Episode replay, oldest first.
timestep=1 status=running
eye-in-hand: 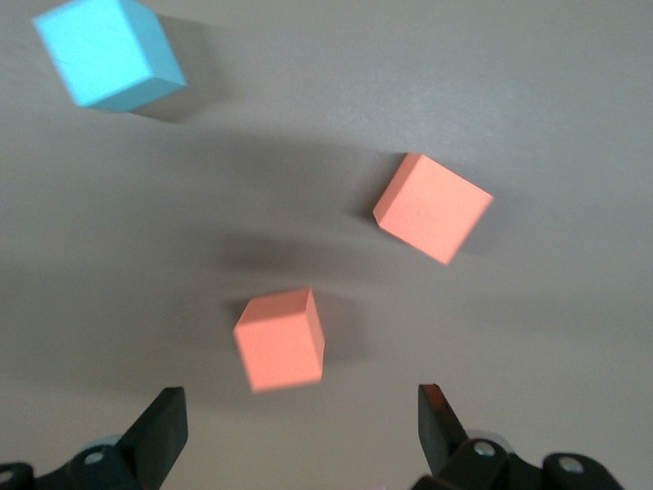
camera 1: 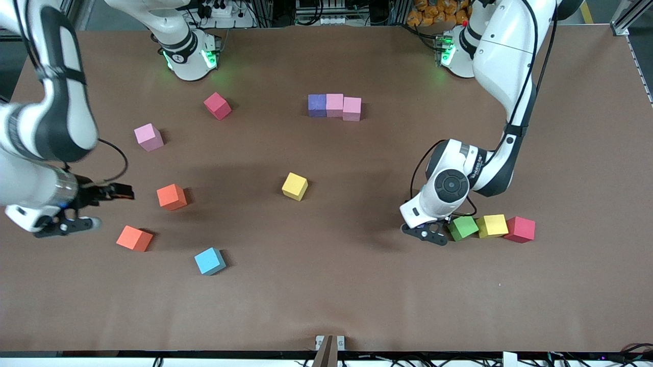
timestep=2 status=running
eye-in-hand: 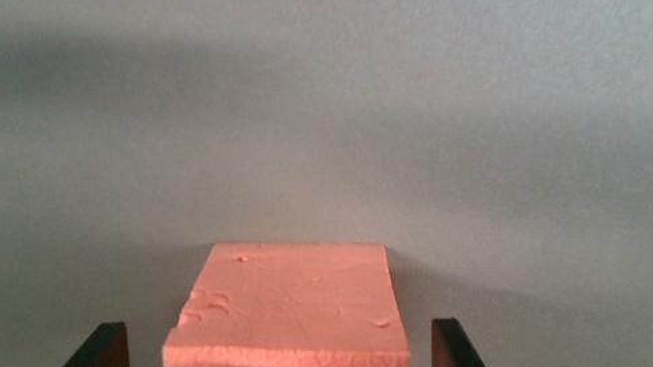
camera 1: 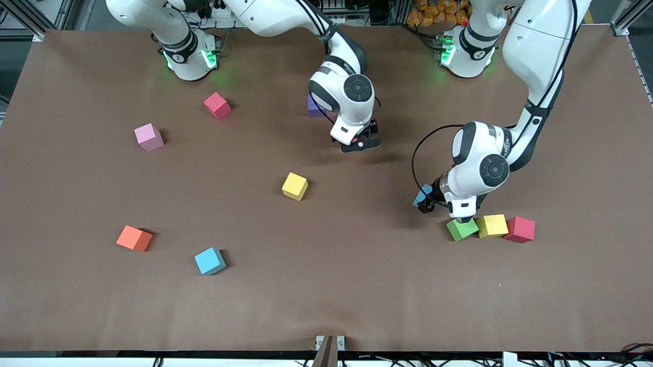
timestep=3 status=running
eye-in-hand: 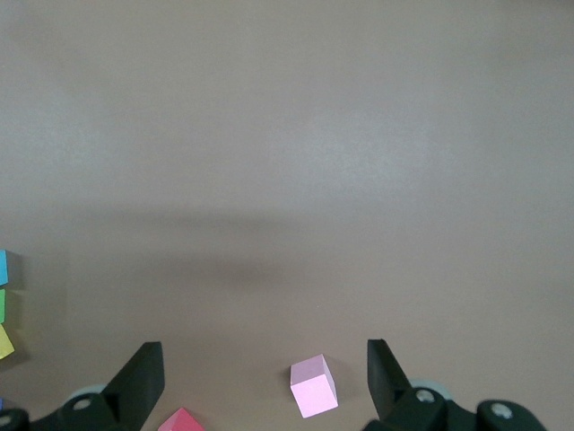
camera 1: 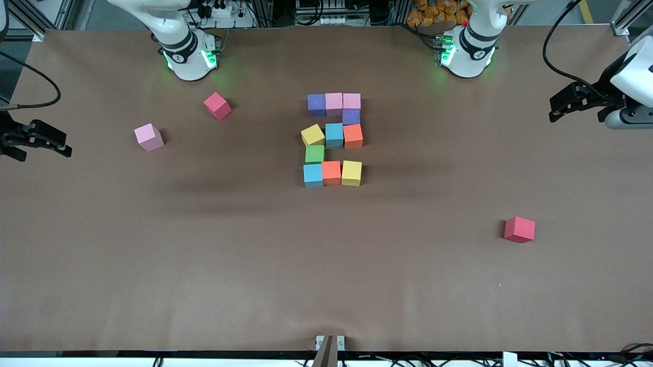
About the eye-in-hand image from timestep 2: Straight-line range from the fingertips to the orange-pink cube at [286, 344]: 1.6 inches.
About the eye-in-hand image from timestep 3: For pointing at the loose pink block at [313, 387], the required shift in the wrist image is down.
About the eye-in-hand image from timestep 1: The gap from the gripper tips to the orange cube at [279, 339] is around 6.1 inches.
